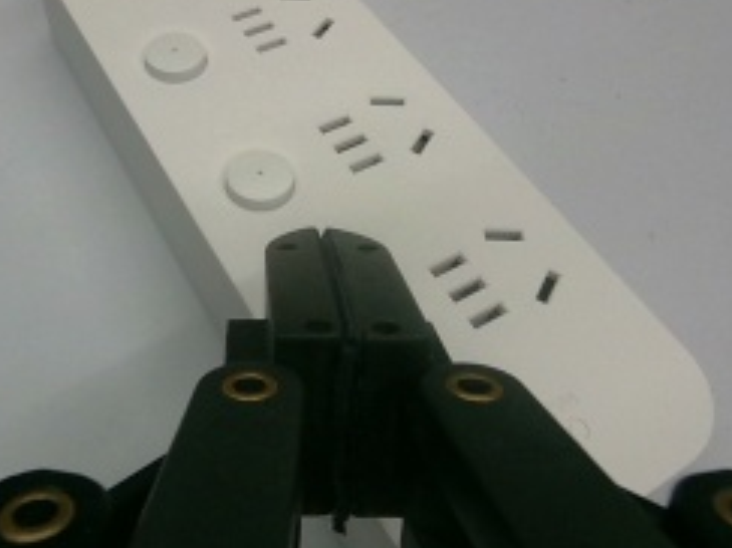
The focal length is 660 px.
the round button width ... 14mm
